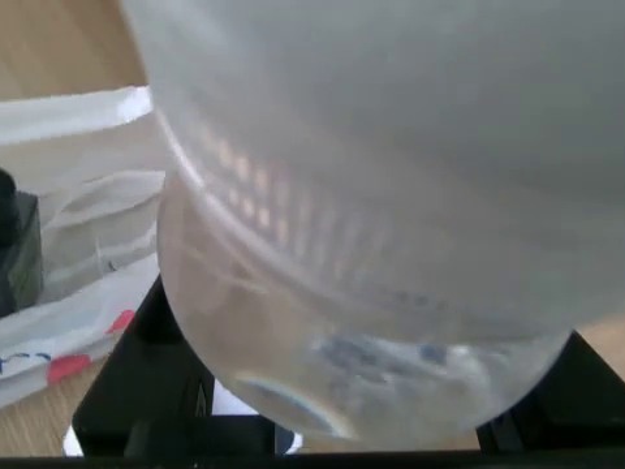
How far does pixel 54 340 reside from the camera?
9.34 inches

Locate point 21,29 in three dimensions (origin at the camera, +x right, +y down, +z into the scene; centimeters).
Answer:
(-33.2, -23.5, 46.3)

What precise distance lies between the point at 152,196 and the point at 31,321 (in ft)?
0.548

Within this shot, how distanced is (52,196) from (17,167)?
0.109 ft

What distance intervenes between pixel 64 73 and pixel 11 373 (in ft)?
1.180

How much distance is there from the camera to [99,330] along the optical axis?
0.840 ft

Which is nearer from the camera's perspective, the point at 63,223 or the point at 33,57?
the point at 63,223

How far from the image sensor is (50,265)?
31.3cm

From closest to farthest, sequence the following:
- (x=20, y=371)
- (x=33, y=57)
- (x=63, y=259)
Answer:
(x=20, y=371)
(x=63, y=259)
(x=33, y=57)

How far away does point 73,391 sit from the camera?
27.7 cm

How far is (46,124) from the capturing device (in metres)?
0.327

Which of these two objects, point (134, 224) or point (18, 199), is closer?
point (18, 199)

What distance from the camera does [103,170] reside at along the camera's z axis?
1.211 ft

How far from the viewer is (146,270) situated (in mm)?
285

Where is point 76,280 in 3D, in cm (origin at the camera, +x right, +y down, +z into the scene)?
(-17.6, 3.4, 30.7)

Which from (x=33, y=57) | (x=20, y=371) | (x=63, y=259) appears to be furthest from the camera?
(x=33, y=57)

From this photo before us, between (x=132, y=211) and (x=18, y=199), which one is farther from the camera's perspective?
(x=132, y=211)

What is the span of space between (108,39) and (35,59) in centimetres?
10.4

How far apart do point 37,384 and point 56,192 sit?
0.160 metres

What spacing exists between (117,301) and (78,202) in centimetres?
13.2

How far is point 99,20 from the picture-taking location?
53.7 centimetres

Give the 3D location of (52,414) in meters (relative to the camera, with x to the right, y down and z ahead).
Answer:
(-0.169, 0.117, 0.265)

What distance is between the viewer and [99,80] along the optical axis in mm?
469
